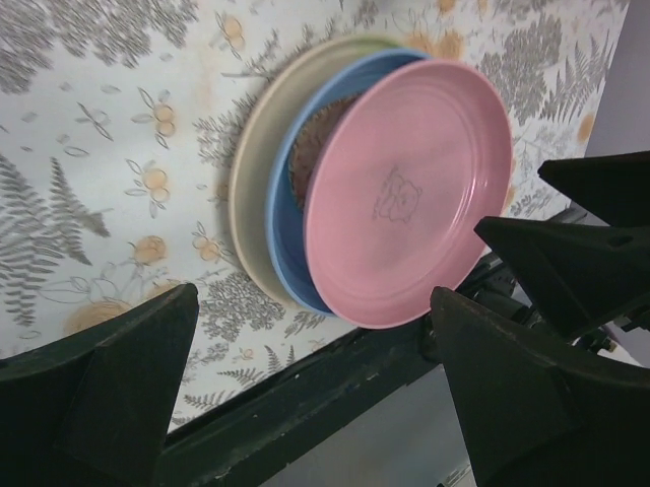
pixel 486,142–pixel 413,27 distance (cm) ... 10.6
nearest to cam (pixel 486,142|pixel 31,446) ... pixel 31,446
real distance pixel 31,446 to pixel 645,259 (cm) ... 21.6
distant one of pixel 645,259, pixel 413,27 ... pixel 413,27
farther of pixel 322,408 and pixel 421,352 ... pixel 421,352
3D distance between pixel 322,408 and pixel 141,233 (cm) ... 27.9
